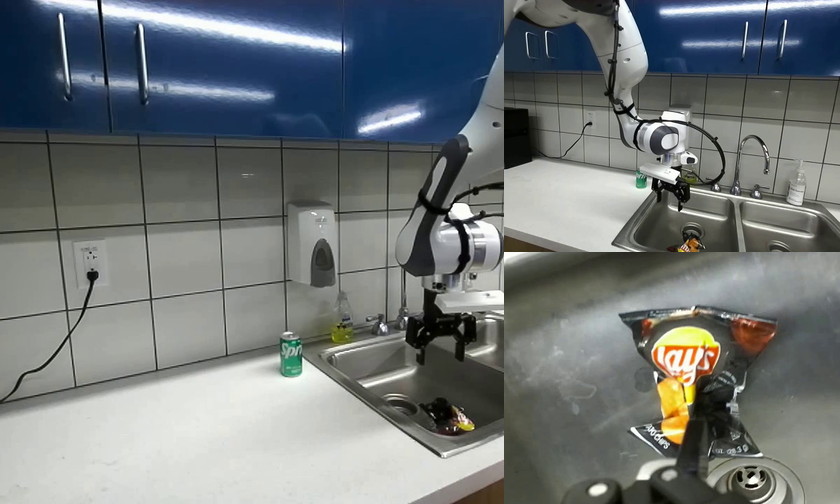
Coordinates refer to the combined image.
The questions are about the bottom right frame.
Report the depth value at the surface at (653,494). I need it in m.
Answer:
0.114 meters.
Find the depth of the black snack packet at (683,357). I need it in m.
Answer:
Depth: 0.309 meters.
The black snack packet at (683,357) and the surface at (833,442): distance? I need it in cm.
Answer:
18.6 centimeters or so.
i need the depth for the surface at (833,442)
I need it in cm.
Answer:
That's 38.2 centimeters.
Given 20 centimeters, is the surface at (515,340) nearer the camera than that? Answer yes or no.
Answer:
No
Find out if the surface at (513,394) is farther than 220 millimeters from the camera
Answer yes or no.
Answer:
Yes
